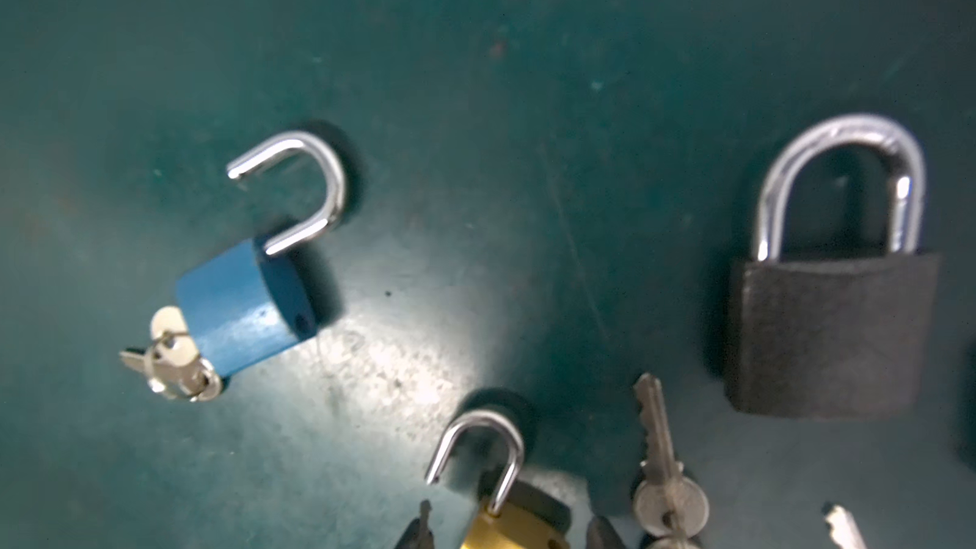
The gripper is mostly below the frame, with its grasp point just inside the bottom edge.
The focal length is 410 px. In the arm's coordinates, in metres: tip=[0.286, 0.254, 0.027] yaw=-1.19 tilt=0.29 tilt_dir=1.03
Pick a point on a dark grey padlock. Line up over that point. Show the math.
Dark grey padlock: pixel (827, 323)
Where the gripper would land: (508, 528)
Gap right in the picture ≈ 0.059 m
Gap up in the picture ≈ 0.051 m
Picture right, in the arm's axes = (cos(yaw), sin(yaw)) = (cos(-1.19), sin(-1.19)) = (0.372, -0.928)
Picture up, in the arm's axes = (-sin(yaw), cos(yaw)) = (0.928, 0.372)
Move = gap right × picture right + gap up × picture up = 0.059 × (0.372, -0.928) + 0.051 × (0.928, 0.372) = (0.069, -0.036) m
Target = tip + move = (0.286, 0.254) + (0.069, -0.036) = (0.355, 0.218) m
Distance to move = √(0.069² + (-0.036)²) = 0.078 m
Already lined up (within 0.02 m)? 0.078 ≥ 0.02, so no
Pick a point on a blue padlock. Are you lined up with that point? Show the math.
Blue padlock: pixel (241, 298)
Where the gripper would land: (508, 528)
Gap right in the picture ≈ -0.059 m
Gap up in the picture ≈ 0.051 m
Picture right, in the arm's axes = (cos(yaw), sin(yaw)) = (cos(-1.19), sin(-1.19)) = (0.372, -0.928)
Picture up, in the arm's axes = (-sin(yaw), cos(yaw)) = (0.928, 0.372)
Move = gap right × picture right + gap up × picture up = -0.059 × (0.372, -0.928) + 0.051 × (0.928, 0.372) = (0.025, 0.074) m
Target = tip + move = (0.286, 0.254) + (0.025, 0.074) = (0.311, 0.328) m
Distance to move = √(0.025² + 0.074²) = 0.078 m
Lined up (within 0.02 m)? 0.078 ≥ 0.02, so no
